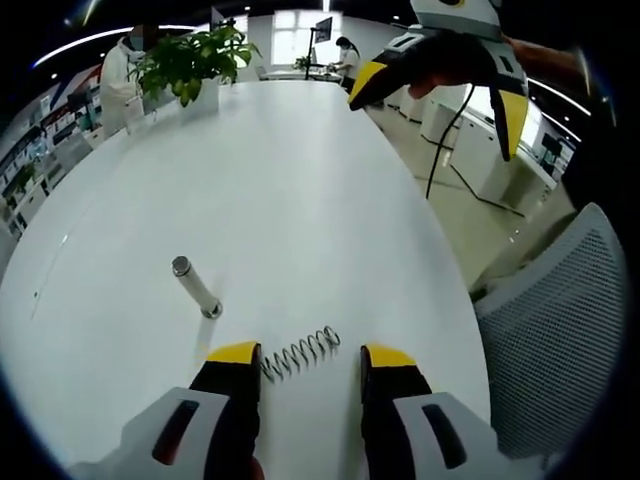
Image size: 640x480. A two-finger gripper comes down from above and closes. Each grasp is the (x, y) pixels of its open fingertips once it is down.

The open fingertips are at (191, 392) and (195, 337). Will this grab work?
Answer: No

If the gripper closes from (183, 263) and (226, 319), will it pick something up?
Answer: Yes

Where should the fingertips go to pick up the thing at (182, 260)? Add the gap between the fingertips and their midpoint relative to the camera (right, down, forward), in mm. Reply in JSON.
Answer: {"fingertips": [[178, 313], [213, 268]], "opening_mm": 39, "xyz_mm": [-76, 26, 119]}

